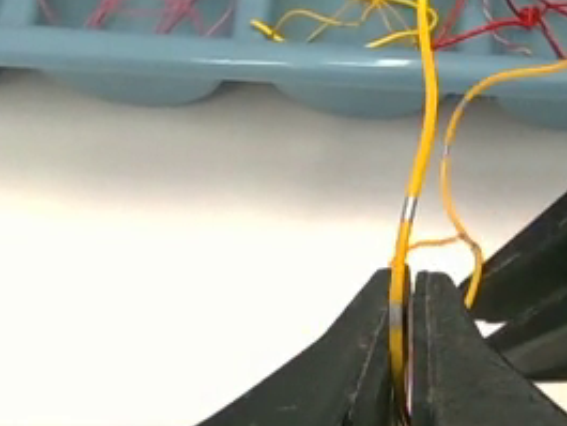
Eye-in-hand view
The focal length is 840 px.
Give an estimate of the distance between pixel (471,159) and pixel (262,300). Answer in mm. Number only.
Answer: 141
Find the depth of pixel (386,24). Answer in mm. Number only.
Answer: 498
Pixel (114,390) to pixel (69,347), how far (mm)? Number only.
Answer: 33
Which is the closer of the two, pixel (516,270) or pixel (114,390)?
Answer: pixel (516,270)
How much is the distance from pixel (386,24) to pixel (268,31) (mm)? Number only.
Answer: 84
Can you tell how far pixel (262,300) is from the camera (mm)? Number only.
Answer: 441
Please report the distance between the lens and pixel (471,159). Answer in mm. Number only.
Answer: 468
